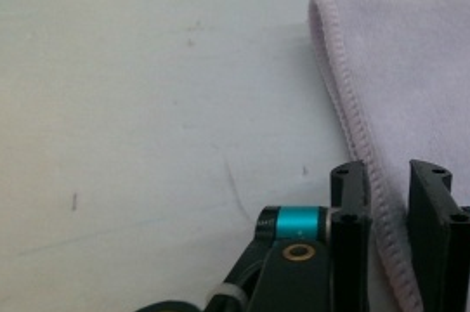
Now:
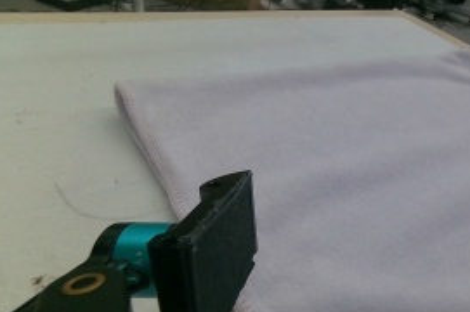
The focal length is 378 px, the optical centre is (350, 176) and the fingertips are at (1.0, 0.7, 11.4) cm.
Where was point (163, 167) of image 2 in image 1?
[367, 155]
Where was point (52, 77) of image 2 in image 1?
out of view
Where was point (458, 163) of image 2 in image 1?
out of view
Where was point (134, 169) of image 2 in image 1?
[328, 147]
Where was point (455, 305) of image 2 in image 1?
out of view
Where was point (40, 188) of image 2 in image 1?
[207, 169]
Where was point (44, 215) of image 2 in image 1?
[208, 222]
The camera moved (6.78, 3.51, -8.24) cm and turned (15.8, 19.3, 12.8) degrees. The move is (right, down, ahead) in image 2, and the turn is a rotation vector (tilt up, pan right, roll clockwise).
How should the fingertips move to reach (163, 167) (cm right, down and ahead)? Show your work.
Match in image 1: (367, 155)
Lens distortion: small
Corrected for the turn = (367, 155) rotated by (-15.8, -19.3, -12.8) degrees = (242, 274)
Shift in y = 274 − 167 = 107 px
Pixels from centre = 274 − 176 = 98 px
Depth = (focal length × move down − pixels from centre × move ahead) / shift = (378 × 3.51 − 98 × (-8.24)) / 107 = (1326.78 − (-807.52)) / 107 = 2134.3 / 107 = 19.9 cm
Right of the camera = (x − centre x) × depth / focal length = (163 − 350) × 19.9 / 378 = -9.8 cm
Down from the camera = (y − centre y) × depth / focal length = (167 − 176) × 19.9 / 378 = -0.5 cm
From the fingertips = (right, down, depth) − fingertips = (-9.8, -0.5, 19.9) − (1.0, 0.7, 11.4) = (-10.8, -1.2, 8.5) cm
Would the fingertips close on that exact spot? no
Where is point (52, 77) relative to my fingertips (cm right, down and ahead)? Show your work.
Match in image 1: out of view, so can't triangulate
Depth by eye ≈ 24.1 cm
Right of the camera ≈ -19.2 cm
Down from the camera ≈ -6.4 cm
From the fingertips = (right, down, depth) − fingertips = (-19.2, -6.4, 24.1) − (1.0, 0.7, 11.4) = (-20.2, -7.1, 12.7) cm
Would the fingertips close on that exact spot? no
